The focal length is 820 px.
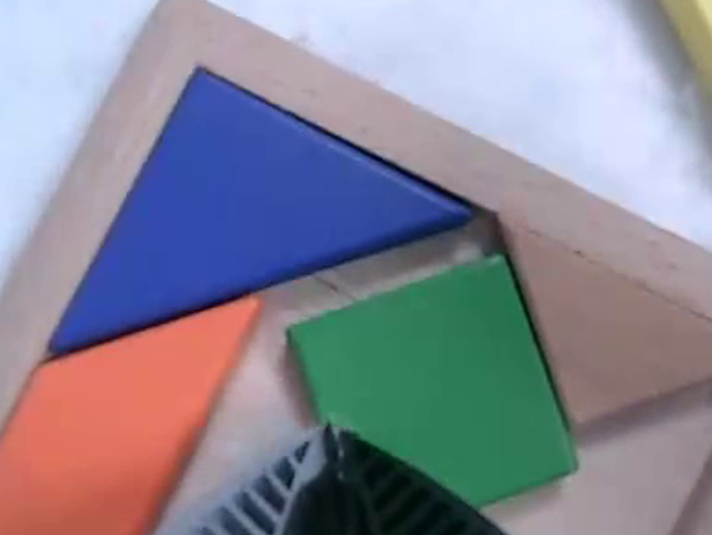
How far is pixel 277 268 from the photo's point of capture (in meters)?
0.138

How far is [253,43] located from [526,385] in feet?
0.244

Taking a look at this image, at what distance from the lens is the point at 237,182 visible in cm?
14.0

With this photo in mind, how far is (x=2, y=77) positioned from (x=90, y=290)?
4.0 cm

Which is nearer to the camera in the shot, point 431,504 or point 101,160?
point 431,504

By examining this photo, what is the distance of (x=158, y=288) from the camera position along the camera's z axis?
139 millimetres

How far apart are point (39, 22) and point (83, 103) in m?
0.016

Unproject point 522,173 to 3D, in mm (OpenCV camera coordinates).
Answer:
(28, -16, 138)

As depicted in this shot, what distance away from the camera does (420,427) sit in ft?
0.440

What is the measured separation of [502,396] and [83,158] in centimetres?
8.1

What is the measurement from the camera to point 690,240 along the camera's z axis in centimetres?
14.0

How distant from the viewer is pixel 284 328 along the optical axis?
14.1 cm

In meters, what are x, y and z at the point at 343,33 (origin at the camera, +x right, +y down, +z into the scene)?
(-0.002, -0.040, 0.146)

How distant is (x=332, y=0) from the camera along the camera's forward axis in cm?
14.6

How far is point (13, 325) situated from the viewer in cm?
14.1

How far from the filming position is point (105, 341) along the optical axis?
0.141 meters

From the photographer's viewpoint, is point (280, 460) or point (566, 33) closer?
point (280, 460)

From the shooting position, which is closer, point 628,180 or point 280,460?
point 280,460

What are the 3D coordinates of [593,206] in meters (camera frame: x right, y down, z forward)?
(0.040, -0.010, 0.137)

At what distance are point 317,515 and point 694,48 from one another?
0.327 ft
